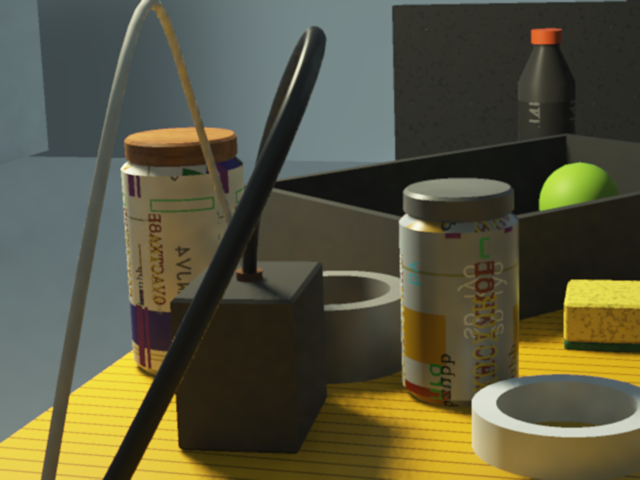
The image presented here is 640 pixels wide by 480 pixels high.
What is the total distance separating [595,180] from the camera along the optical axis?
3.910ft

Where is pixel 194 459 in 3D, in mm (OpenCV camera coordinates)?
(-68, 119, 760)

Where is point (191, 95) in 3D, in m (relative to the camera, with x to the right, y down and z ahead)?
(-0.070, -0.078, 0.756)

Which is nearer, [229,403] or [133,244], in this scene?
[229,403]

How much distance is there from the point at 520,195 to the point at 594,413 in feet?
1.855

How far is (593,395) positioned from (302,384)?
16.6cm

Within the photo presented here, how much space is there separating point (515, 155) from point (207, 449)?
25.14 inches

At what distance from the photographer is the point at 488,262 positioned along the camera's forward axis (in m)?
0.806

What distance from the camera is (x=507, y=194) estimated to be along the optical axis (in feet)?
2.664

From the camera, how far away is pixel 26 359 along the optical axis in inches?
129.82

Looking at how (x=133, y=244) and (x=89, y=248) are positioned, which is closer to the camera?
(x=89, y=248)

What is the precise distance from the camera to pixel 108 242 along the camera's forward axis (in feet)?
14.853

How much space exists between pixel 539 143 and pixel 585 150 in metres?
0.045

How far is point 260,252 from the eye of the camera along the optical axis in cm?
115.0

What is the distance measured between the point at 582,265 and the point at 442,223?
10.30 inches

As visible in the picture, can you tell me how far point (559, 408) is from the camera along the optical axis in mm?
797

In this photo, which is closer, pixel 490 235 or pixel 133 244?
pixel 490 235

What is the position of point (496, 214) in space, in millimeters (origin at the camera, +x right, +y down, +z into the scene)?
(102, -15, 806)

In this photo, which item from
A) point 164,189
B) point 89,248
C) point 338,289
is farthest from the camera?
point 338,289

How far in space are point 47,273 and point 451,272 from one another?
11.310 ft

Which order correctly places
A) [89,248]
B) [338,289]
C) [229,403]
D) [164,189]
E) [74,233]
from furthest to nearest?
1. [74,233]
2. [338,289]
3. [164,189]
4. [229,403]
5. [89,248]

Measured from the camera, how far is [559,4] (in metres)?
1.622

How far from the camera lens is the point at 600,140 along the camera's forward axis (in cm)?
132.6
